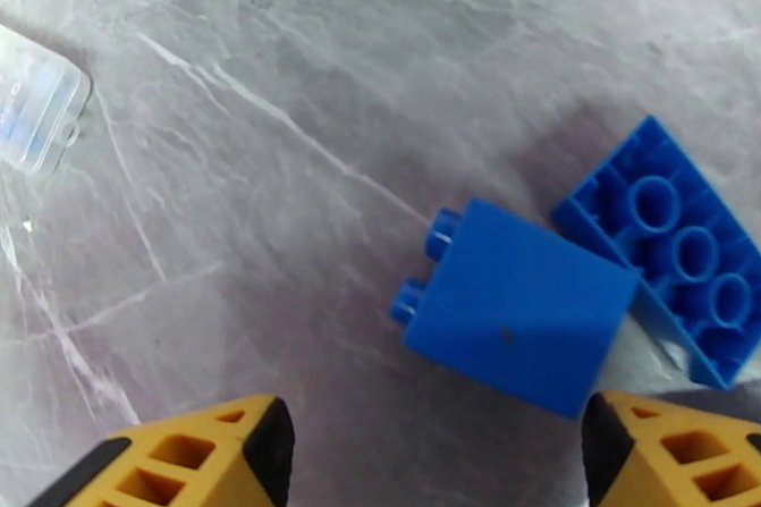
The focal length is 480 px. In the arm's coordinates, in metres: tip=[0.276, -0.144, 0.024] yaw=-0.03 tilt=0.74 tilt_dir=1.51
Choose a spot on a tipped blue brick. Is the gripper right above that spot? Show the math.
Tipped blue brick: at (516, 310)
Spot straight below the gripper: (446, 398)
Offset right in the picture ≈ 0.012 m
Offset up in the picture ≈ 0.022 m
Picture right, in the arm's axes = (cos(yaw), sin(yaw)) = (cos(-0.03), sin(-0.03)) = (1.000, -0.030)
Picture up, in the arm's axes = (-sin(yaw), cos(yaw)) = (0.030, 1.000)
Move = offset right · picture right + offset up · picture up = 0.012 · (1.000, -0.030) + 0.022 · (0.030, 1.000) = (0.013, 0.022) m
Target = tip + move = (0.276, -0.144) + (0.013, 0.022) = (0.289, -0.122) m
Length of the move = √(0.013² + 0.022²) = 0.026 m
Lined up (within 0.02 m)? 0.026 ≥ 0.02, so no
